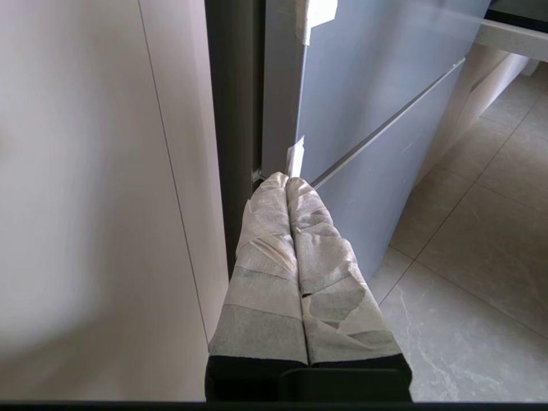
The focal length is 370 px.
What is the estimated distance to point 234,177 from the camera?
0.471 meters

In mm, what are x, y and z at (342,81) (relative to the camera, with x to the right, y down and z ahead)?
(73, -135, 410)

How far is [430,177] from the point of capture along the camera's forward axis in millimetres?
1705

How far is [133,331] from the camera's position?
0.461 meters

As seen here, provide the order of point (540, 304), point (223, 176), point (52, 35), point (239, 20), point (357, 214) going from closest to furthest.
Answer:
1. point (52, 35)
2. point (239, 20)
3. point (223, 176)
4. point (357, 214)
5. point (540, 304)

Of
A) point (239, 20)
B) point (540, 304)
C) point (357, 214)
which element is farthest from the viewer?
point (540, 304)

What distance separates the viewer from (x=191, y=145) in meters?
0.384

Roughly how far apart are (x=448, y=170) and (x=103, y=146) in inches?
68.21

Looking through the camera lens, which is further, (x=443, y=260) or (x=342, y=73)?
(x=443, y=260)

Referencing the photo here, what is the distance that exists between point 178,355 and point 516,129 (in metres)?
2.081

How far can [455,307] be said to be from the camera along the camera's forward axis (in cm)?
125.8

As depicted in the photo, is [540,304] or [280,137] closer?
[280,137]

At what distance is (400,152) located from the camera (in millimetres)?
753

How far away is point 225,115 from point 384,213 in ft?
1.999

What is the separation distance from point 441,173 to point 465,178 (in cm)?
10.2

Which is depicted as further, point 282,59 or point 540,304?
point 540,304

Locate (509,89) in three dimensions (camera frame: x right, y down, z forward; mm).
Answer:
(1390, -687, 2283)

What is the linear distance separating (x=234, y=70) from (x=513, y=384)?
1.208 metres

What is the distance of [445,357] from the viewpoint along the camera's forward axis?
1.137m

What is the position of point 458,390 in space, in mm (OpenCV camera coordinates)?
(521, 525, 1074)

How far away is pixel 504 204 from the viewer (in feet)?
5.275

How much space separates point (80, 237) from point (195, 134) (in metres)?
0.150

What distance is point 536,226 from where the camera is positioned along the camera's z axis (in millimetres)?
1525
